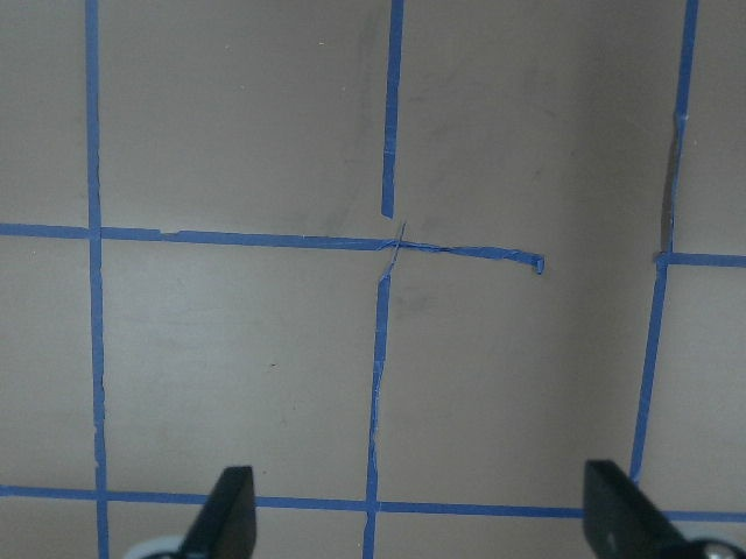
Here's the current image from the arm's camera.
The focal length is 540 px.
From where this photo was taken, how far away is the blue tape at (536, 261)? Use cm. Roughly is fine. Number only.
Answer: 46
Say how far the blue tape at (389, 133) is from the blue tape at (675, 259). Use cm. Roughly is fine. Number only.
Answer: 27
